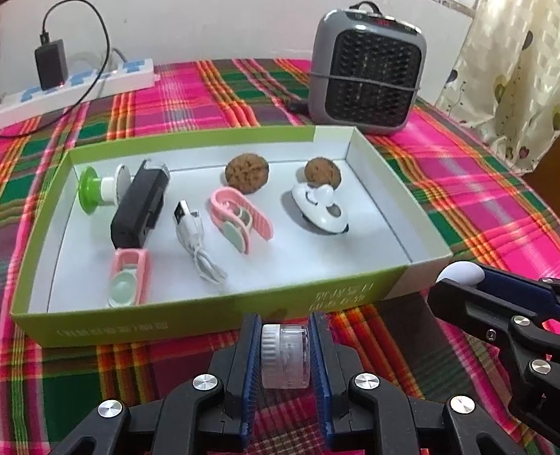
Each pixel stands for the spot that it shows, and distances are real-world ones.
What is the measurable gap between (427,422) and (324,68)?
0.294 metres

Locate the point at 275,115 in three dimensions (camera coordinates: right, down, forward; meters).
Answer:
(-0.005, -0.125, 0.333)

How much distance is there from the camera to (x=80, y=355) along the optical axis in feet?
0.431

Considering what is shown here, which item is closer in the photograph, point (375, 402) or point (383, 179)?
point (375, 402)

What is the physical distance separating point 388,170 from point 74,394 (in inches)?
9.61

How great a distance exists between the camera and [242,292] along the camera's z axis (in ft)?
0.434

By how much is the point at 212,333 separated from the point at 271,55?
1.810ft

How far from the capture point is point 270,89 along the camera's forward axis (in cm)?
39.6

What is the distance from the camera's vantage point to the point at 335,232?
7.97 inches

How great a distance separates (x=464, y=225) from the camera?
0.243 metres

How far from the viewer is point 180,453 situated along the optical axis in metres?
0.050

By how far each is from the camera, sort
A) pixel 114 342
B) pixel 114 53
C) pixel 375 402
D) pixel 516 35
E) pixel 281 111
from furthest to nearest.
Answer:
pixel 516 35, pixel 114 53, pixel 281 111, pixel 114 342, pixel 375 402

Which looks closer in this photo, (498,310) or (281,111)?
(498,310)

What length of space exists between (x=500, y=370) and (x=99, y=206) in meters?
0.300

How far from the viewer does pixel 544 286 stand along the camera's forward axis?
10.6cm

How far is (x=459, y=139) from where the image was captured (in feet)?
1.246

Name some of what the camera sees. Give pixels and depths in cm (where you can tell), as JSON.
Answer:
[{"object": "green box", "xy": [202, 320], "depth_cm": 14.1}, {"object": "clear ridged-cap jar", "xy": [285, 355]}]

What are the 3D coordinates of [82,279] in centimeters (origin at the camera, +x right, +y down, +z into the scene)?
(-12.0, 3.0, 16.1)
